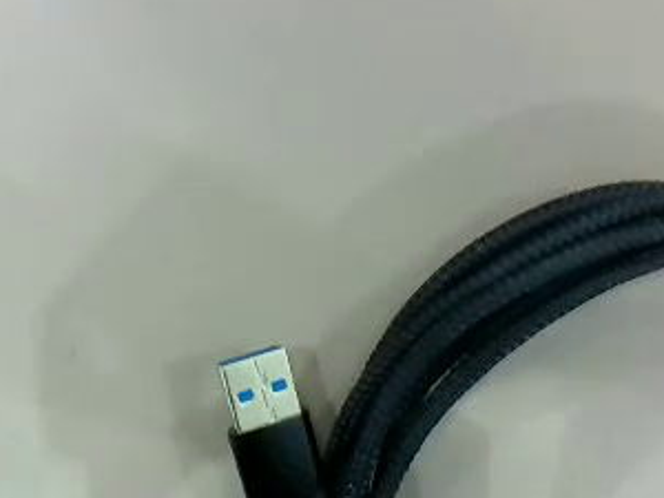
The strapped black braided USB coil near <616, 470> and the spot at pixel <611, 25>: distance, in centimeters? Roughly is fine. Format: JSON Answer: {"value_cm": 9}
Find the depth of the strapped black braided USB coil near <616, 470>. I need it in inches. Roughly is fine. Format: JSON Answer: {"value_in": 6}
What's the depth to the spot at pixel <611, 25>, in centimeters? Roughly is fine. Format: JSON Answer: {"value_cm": 14}
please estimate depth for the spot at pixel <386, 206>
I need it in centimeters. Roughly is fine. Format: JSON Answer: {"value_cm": 15}
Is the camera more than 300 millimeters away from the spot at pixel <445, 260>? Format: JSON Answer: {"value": false}
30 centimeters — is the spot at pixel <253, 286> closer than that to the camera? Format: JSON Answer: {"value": true}
